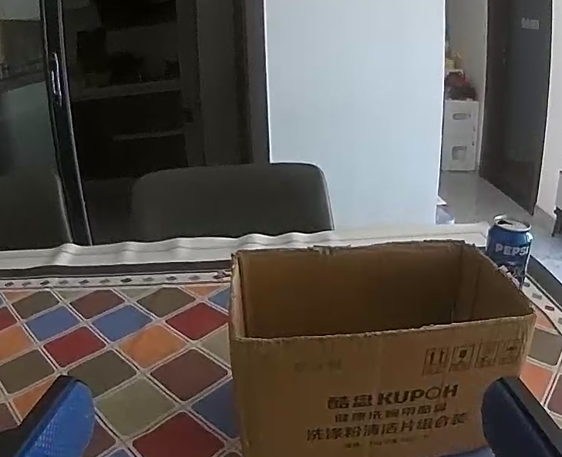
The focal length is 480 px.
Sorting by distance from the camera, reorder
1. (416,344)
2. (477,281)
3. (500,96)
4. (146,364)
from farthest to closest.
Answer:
1. (500,96)
2. (146,364)
3. (477,281)
4. (416,344)

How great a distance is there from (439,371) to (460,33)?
13.167 feet

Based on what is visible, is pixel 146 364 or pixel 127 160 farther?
pixel 127 160

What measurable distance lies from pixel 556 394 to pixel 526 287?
0.244 metres

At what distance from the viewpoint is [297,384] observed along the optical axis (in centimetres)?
32.1

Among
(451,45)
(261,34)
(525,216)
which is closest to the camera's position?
(261,34)

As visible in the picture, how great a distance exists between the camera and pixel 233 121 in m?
1.663

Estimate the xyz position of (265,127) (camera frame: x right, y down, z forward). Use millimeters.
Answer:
(-51, -329, 1524)

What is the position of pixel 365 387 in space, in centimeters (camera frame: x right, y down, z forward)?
(6.1, 11.4, 32.5)

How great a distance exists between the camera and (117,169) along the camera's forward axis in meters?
3.008

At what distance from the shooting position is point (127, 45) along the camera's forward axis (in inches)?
103.06

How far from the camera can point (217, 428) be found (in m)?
0.426

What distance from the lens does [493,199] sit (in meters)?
3.095

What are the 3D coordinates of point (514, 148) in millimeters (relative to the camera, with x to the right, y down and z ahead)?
(1712, -601, 3156)

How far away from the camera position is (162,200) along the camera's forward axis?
0.863 metres

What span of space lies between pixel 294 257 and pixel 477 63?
361.7 centimetres

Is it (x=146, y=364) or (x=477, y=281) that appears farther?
(x=146, y=364)

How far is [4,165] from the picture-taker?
1659 mm

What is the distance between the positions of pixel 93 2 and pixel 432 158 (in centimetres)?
196.4

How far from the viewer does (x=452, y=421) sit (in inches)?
13.71

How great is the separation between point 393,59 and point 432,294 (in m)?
1.195

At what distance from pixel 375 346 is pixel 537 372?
285mm

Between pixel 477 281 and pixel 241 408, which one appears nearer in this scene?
pixel 241 408
